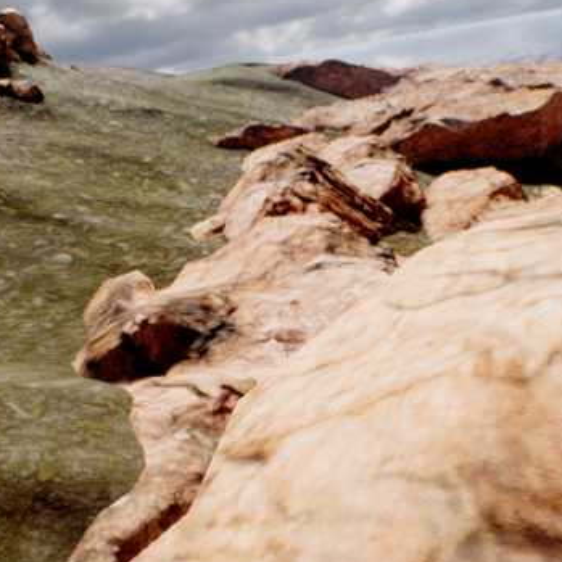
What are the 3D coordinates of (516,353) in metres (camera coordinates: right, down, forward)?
(1.81, 0.58, 3.99)

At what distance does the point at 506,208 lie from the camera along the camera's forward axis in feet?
179

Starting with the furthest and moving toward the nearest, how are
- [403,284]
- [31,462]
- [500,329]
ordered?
[31,462], [403,284], [500,329]

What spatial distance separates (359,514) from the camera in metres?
3.46

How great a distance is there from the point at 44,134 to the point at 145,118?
54.5ft

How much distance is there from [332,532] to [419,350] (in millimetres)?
2075

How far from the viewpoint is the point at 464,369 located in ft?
13.4

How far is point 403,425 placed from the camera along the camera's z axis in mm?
3921

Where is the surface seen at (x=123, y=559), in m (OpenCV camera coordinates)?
(-4.29, 7.57, 12.95)

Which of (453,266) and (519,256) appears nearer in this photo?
(519,256)

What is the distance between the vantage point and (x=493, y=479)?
129 inches

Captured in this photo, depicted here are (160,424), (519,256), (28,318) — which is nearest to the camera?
(519,256)

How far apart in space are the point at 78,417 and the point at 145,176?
39788 mm

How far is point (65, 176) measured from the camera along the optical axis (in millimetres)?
50012

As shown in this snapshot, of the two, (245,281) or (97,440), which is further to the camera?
(245,281)

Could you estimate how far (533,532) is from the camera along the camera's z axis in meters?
2.85

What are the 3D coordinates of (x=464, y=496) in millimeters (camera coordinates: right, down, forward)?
(1199, 1418, 3247)

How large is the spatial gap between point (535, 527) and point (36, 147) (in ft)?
205

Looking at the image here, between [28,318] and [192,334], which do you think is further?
[28,318]

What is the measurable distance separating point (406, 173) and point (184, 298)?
1462 inches

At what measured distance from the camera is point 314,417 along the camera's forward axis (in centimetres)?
470

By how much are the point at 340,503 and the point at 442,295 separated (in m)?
3.03

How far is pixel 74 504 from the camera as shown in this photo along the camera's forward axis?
14521 mm
